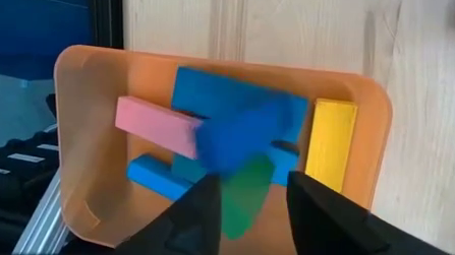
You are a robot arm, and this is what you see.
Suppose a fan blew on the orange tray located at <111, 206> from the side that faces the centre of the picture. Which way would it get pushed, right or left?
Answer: left
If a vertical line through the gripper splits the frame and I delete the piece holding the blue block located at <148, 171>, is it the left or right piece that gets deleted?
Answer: left
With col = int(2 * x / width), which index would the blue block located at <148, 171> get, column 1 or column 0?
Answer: column 0
